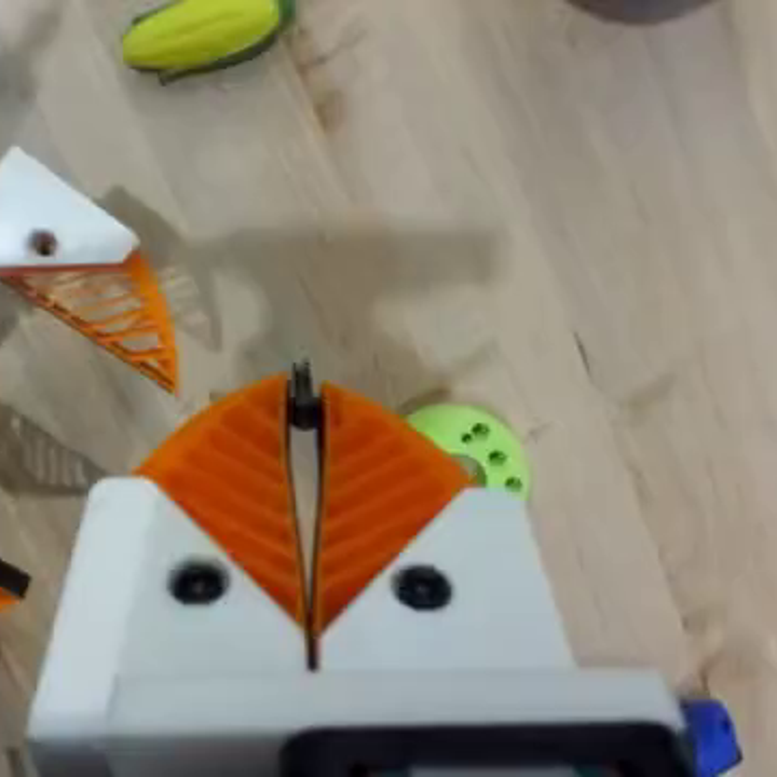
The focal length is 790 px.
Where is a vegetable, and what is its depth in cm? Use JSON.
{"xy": [203, 33], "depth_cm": 40.6}
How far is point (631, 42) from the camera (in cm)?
43.3
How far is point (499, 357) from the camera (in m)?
0.462
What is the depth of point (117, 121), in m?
0.434
